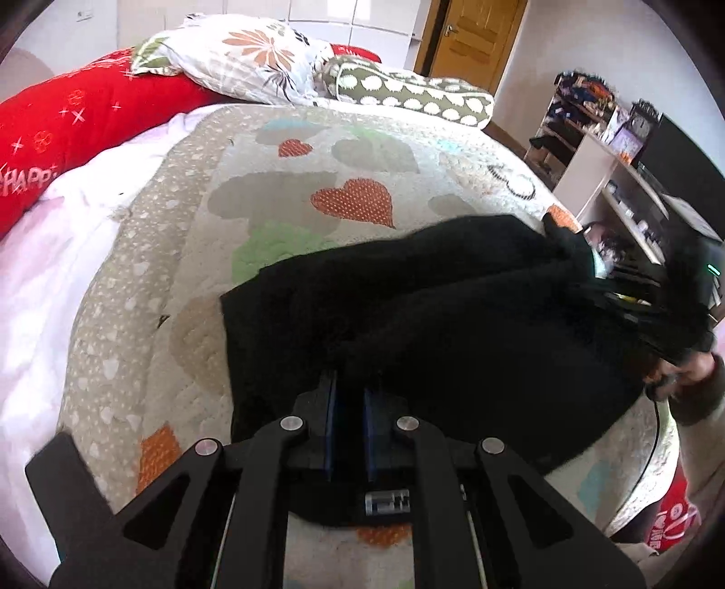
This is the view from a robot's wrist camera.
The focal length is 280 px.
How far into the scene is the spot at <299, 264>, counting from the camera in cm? In this image, the depth of the spot at <299, 264> is roughly 20.3 centimetres.
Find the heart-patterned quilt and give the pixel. <272, 190>
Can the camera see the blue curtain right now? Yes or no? No
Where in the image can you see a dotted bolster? <408, 89>
